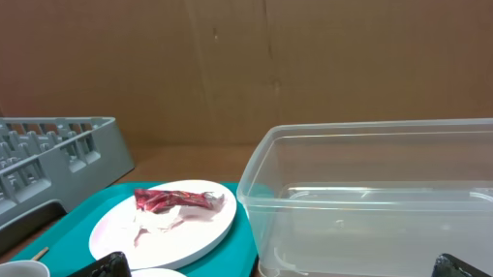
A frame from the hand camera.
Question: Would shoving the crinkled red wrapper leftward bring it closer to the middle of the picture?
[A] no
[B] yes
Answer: [A]

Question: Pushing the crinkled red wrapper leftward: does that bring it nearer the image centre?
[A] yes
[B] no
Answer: [B]

